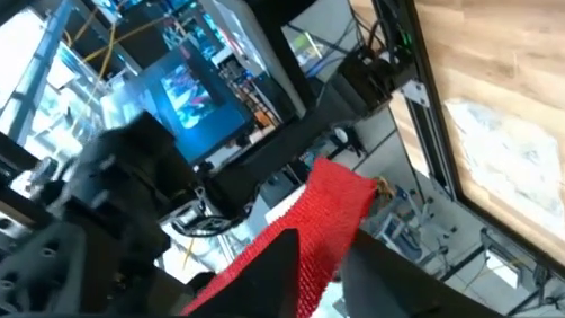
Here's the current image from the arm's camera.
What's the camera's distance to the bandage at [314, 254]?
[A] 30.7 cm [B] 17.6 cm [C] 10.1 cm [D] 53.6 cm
C

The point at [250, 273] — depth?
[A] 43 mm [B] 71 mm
B

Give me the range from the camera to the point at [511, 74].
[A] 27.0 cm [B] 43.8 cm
B

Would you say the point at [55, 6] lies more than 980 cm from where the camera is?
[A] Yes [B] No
B

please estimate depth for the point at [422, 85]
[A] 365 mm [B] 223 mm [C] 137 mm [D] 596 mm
D

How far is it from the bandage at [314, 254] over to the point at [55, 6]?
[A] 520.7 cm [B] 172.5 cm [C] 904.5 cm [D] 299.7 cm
A

